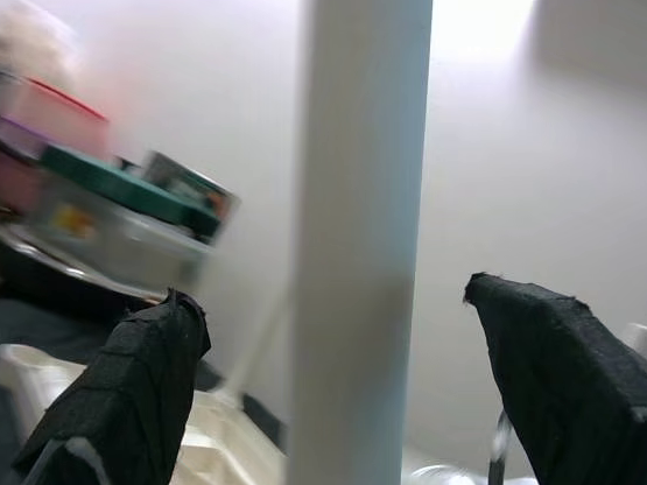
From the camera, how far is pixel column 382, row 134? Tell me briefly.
Its depth is about 98 millimetres.
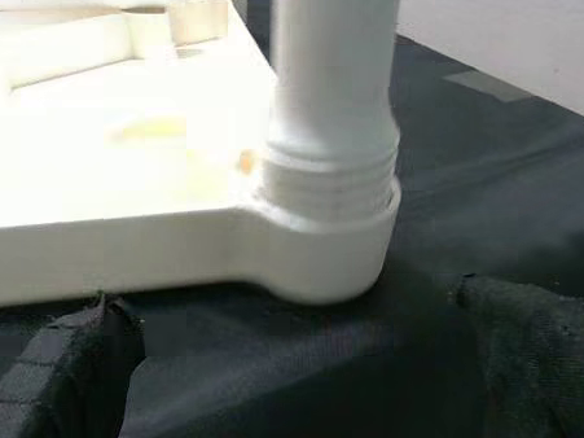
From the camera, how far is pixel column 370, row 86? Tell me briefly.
Its depth is about 162 millimetres.
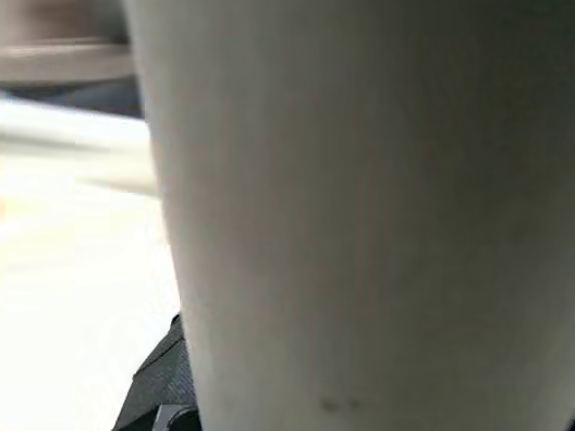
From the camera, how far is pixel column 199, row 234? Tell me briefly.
Its depth is about 49 millimetres.
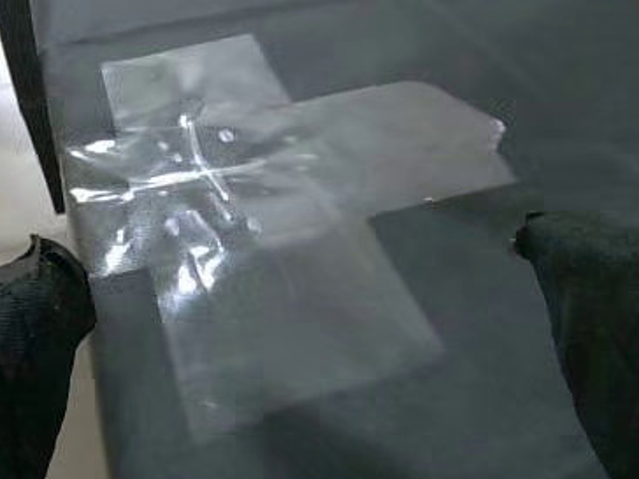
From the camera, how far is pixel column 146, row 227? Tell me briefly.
Its depth is about 200 millimetres.
